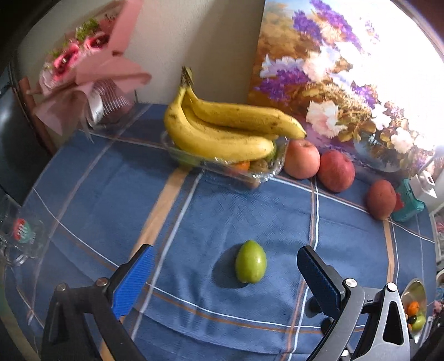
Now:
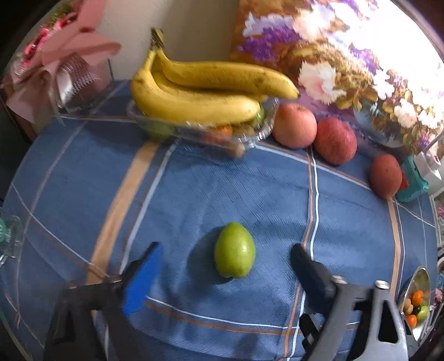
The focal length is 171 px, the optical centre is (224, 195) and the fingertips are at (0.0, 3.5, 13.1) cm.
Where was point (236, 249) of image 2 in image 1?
[252, 260]
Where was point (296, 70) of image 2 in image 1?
[305, 109]
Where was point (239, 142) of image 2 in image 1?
[256, 177]
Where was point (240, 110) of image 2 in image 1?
[258, 149]
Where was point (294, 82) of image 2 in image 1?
[301, 124]
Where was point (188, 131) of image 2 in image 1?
[215, 165]
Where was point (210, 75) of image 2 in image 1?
[233, 117]
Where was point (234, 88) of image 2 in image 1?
[252, 128]
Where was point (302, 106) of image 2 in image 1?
[308, 142]
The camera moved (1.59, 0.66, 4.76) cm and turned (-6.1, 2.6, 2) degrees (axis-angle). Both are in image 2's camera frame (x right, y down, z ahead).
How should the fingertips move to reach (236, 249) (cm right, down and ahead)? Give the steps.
Same point in image 1: (252, 260)
Lens distortion: too large to triangulate
Estimated depth: about 13.8 cm
Right of the camera: about 1.0 cm
Down from the camera: about 4.6 cm
From the fingertips = (right, down, depth) - fingertips = (1.0, 4.6, 13.8) - (0.0, 3.5, 13.1) = (1.0, 1.1, 0.7) cm
Would closing now pinch that exact spot? maybe
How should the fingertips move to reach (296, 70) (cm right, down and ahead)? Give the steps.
Same point in image 1: (305, 109)
Lens distortion: too large to triangulate
Estimated depth: about 19.3 cm
Right of the camera: about 11.1 cm
Down from the camera: about -19.2 cm
From the fingertips = (right, down, depth) - fingertips = (11.1, -19.2, 19.3) - (0.0, 3.5, 13.1) = (11.1, -22.7, 6.2) cm
Would closing now pinch that exact spot? no
